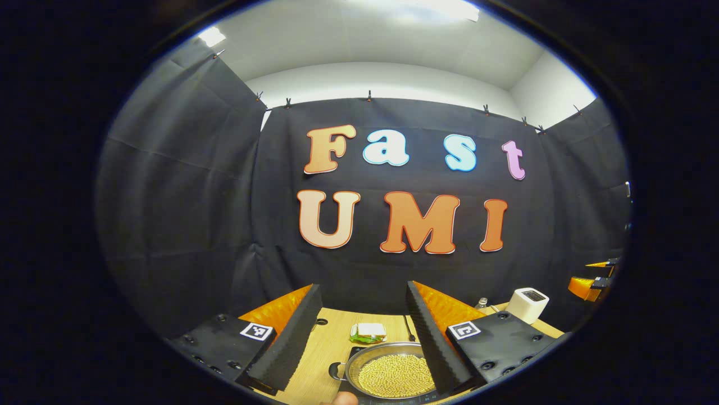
(1) How far back from the lens is the thin dark rod at (410,336)? Report lengths in mm. No need to be exact.
Solution: 505
(2) Find the depth of the sandwich at (368,332). Report lengths in mm. No need to be exact.
Solution: 509
(3) Find the depth of pixel (423,163). Report lengths in mm. No need to be exact.
Solution: 815
